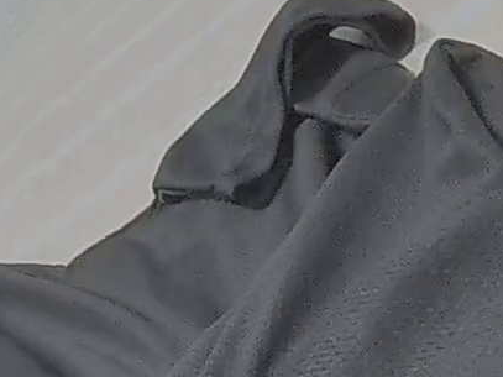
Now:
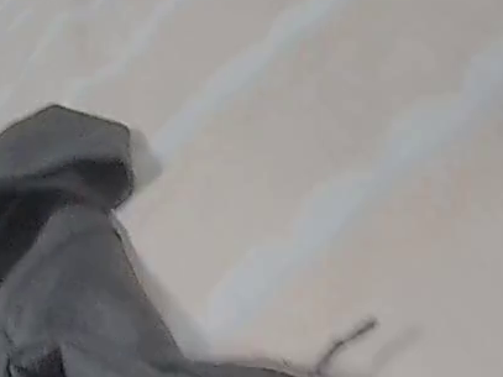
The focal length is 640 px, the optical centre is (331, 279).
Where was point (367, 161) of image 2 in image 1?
out of view
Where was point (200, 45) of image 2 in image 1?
out of view
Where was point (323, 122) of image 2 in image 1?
out of view
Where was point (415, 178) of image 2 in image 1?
out of view
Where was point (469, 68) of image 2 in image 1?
out of view
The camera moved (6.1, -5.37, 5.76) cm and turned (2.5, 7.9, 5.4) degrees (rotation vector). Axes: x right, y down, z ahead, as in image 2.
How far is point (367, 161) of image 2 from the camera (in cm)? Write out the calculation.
In image 1: out of view, so can't triangulate
Depth ≈ 16.1 cm
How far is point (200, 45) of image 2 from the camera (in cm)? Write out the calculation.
In image 1: out of view, so can't triangulate
Depth ≈ 22.8 cm
